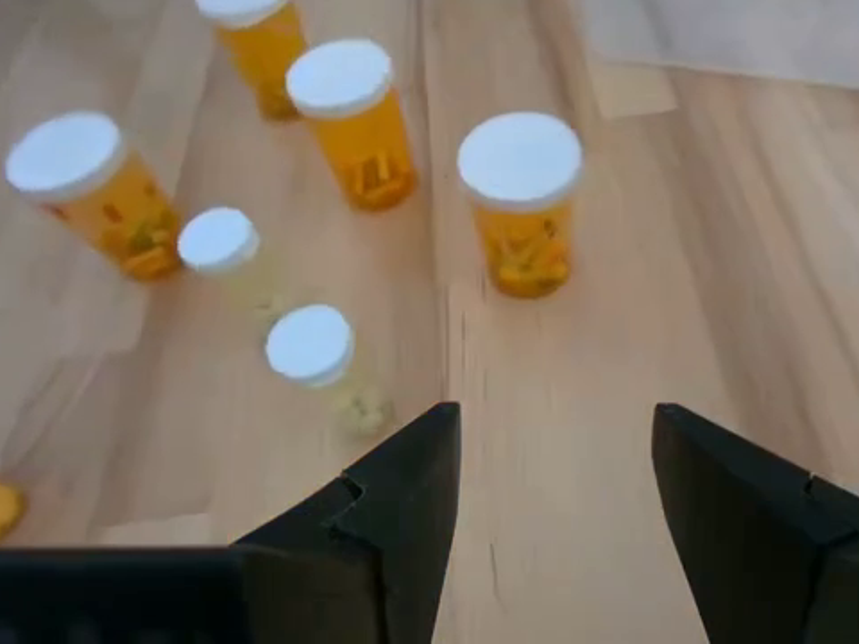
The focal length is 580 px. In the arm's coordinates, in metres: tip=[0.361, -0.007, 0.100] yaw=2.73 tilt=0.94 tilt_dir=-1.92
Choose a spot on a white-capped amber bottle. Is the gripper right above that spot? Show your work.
White-capped amber bottle: at (519, 152)
Going straight down, the gripper lands at: (573, 554)
Gap right in the image ≈ -0.012 m
Gap up in the image ≈ 0.123 m
Image right, in the arm's axes = (cos(yaw), sin(yaw)) = (cos(2.73), sin(2.73)) = (-0.916, 0.400)
Image up, in the arm's axes = (-sin(yaw), cos(yaw)) = (-0.400, -0.916)
Move = gap right · image right + gap up · image up = -0.012 · (-0.916, 0.400) + 0.123 · (-0.400, -0.916) = (-0.038, -0.117) m
New position = tip + move = (0.361, -0.007) + (-0.038, -0.117) = (0.323, -0.124) m
Distance to move = √((-0.038)² + (-0.117)²) = 0.123 m
Lined up (within 0.02 m)? 0.123 ≥ 0.02, so no
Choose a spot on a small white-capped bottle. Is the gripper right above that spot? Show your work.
Small white-capped bottle: at (224, 253)
Going straight down, the gripper lands at: (573, 554)
Gap right in the image ≈ -0.119 m
Gap up in the image ≈ 0.090 m
Image right, in the arm's axes = (cos(yaw), sin(yaw)) = (cos(2.73), sin(2.73)) = (-0.916, 0.400)
Image up, in the arm's axes = (-sin(yaw), cos(yaw)) = (-0.400, -0.916)
Move = gap right · image right + gap up · image up = -0.119 · (-0.916, 0.400) + 0.090 · (-0.400, -0.916) = (0.073, -0.130) m
New position = tip + move = (0.361, -0.007) + (0.073, -0.130) = (0.434, -0.137) m
Distance to move = √(0.073² + (-0.130)²) = 0.149 m
Lined up (within 0.02 m)? 0.149 ≥ 0.02, so no
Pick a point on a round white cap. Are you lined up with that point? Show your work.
Round white cap: at (340, 74)
Going straight down, the gripper lands at: (573, 554)
Gap right in the image ≈ -0.088 m
Gap up in the image ≈ 0.179 m
Image right, in the arm's axes = (cos(yaw), sin(yaw)) = (cos(2.73), sin(2.73)) = (-0.916, 0.400)
Image up, in the arm's axes = (-sin(yaw), cos(yaw)) = (-0.400, -0.916)
Move = gap right · image right + gap up · image up = -0.088 · (-0.916, 0.400) + 0.179 · (-0.400, -0.916) = (0.009, -0.199) m
New position = tip + move = (0.361, -0.007) + (0.009, -0.199) = (0.370, -0.206) m
Distance to move = √(0.009² + (-0.199)²) = 0.199 m
Lined up (within 0.02 m)? 0.199 ≥ 0.02, so no
